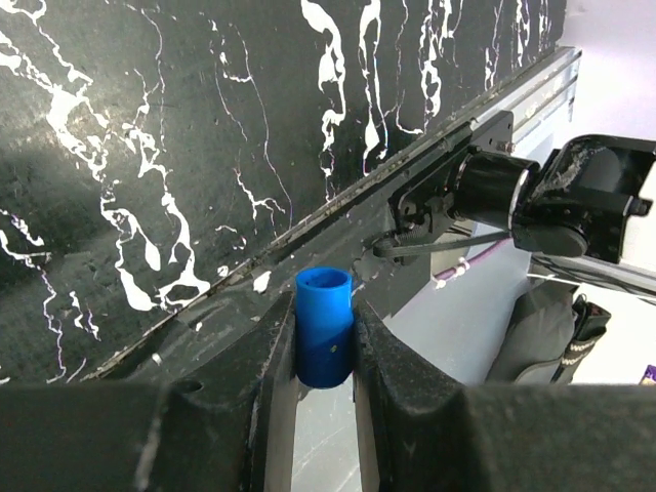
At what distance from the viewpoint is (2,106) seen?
0.148 m

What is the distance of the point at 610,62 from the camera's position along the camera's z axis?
1.708ft

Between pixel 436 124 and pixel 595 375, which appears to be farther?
pixel 595 375

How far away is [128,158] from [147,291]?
6.3 centimetres

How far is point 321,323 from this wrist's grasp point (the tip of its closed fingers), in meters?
0.031

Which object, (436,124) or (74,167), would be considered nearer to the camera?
(74,167)

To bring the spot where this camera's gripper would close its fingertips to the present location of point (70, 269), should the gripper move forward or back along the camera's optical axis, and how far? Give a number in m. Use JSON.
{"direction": "forward", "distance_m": 0.031}

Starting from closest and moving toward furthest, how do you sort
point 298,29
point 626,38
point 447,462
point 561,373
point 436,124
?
point 447,462 → point 298,29 → point 436,124 → point 626,38 → point 561,373

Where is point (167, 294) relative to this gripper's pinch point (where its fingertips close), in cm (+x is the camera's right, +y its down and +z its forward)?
(-7.8, 0.4, 6.8)

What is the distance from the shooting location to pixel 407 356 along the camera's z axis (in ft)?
0.304

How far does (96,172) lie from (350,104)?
0.154 m

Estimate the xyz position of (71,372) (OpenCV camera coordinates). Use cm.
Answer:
(-11.2, 5.5, 19.3)

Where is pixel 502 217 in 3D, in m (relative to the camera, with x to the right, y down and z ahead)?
(0.141, -0.023, 0.354)

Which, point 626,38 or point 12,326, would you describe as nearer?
point 12,326

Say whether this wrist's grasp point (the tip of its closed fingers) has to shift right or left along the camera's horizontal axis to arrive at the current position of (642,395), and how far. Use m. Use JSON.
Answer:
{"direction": "right", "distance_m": 0.025}

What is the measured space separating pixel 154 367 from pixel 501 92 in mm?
388

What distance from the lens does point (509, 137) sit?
1.509ft

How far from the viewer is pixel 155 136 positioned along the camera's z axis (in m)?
0.190

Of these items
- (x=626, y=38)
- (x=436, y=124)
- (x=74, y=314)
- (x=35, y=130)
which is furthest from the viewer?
(x=626, y=38)

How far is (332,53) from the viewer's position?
0.820 feet

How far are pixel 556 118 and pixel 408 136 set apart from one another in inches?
13.11

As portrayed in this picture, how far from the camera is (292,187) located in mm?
258

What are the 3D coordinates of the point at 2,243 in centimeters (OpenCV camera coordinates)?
(-11.8, -0.1, 15.9)

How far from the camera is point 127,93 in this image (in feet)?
0.578

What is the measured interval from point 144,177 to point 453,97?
26.6 centimetres

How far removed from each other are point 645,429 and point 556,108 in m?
0.606

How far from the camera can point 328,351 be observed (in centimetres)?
12.1
